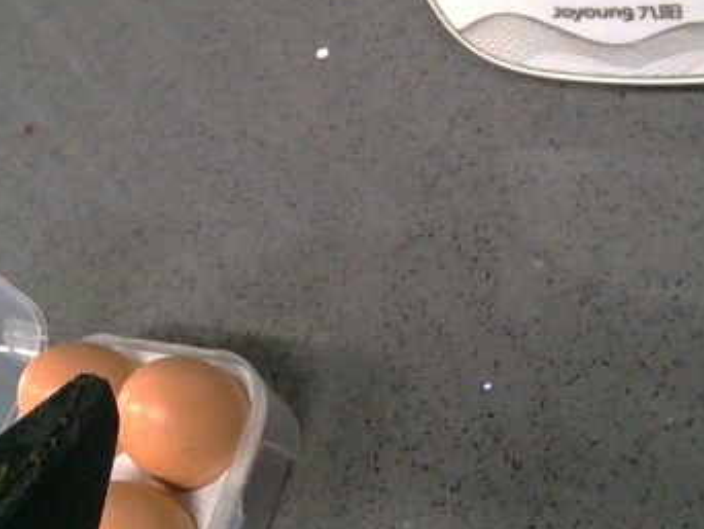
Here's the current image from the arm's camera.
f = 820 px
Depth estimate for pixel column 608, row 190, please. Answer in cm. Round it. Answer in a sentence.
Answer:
The z-distance from the camera to pixel column 608, row 190 is 30 centimetres.
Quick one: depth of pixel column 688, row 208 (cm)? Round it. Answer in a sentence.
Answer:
From where the picture was taken, pixel column 688, row 208 is about 29 centimetres away.
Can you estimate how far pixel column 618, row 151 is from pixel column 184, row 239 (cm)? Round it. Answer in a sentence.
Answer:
From pixel column 184, row 239 to pixel column 618, row 151 it is 20 centimetres.
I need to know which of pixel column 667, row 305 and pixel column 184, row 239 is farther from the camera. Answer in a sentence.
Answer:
Looking at pixel column 667, row 305 and pixel column 184, row 239, the one further back is pixel column 184, row 239.
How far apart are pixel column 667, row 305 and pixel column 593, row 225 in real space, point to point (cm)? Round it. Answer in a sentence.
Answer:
The real-world distance between pixel column 667, row 305 and pixel column 593, row 225 is approximately 4 centimetres.
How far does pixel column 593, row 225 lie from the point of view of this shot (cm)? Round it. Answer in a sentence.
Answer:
Pixel column 593, row 225 has a depth from the camera of 30 centimetres.
